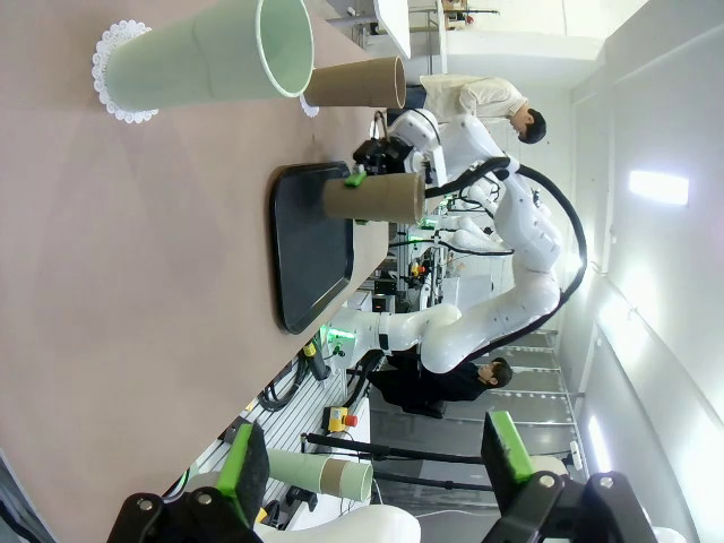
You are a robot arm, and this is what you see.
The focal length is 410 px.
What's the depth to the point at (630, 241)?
2.87 m
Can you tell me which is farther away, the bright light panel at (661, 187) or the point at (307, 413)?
the bright light panel at (661, 187)
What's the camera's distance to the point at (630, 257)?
2.87 m
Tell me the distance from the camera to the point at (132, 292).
0.33 m
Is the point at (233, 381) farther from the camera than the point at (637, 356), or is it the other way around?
the point at (637, 356)
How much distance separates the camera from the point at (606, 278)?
3.40 m
